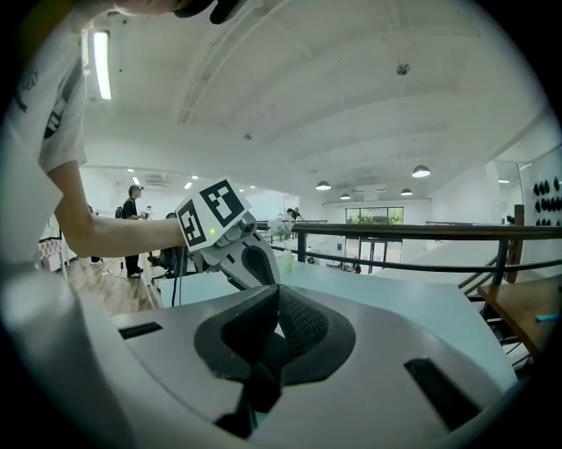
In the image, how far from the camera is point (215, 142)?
309.5 centimetres

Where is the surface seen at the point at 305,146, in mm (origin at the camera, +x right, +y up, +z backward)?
(802, 2448, -3964)

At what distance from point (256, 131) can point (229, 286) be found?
3.970 meters

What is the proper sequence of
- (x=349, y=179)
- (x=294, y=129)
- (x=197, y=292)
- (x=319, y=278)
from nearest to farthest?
1. (x=197, y=292)
2. (x=319, y=278)
3. (x=294, y=129)
4. (x=349, y=179)

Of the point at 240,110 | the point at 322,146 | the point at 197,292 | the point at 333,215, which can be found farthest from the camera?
the point at 333,215

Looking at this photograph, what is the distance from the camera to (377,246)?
20.791 ft

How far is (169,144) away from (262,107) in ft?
7.949

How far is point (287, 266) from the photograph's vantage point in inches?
27.05

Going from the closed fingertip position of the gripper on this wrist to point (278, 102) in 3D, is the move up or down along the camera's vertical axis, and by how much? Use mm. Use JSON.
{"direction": "up", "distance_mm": 2657}

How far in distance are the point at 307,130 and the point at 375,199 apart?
429.1cm

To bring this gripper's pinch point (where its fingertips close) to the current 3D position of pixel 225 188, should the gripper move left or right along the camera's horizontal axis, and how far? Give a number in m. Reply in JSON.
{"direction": "left", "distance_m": 0.066}

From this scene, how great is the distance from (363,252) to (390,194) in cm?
351.4

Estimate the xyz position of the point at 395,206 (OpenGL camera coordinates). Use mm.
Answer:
(5399, 702, -5052)

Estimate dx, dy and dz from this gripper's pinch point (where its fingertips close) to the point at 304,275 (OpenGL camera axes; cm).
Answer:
(13.2, -23.6, -55.9)

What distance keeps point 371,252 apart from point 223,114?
343.29 inches

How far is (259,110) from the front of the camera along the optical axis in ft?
8.265

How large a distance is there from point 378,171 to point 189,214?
6.259 meters

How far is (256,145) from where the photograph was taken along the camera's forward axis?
386.1 cm

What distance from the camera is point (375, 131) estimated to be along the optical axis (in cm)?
273.0

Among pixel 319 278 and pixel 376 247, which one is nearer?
pixel 319 278

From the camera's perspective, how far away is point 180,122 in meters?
2.223

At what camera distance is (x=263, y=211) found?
624.2 cm

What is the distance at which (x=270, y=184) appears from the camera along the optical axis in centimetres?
501.3

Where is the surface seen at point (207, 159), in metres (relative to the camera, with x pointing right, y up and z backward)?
(-2.026, 1.733, -3.207)

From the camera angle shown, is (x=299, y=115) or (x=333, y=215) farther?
(x=333, y=215)

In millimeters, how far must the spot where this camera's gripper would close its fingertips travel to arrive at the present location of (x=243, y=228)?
99

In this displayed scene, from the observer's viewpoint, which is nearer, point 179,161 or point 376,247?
point 179,161
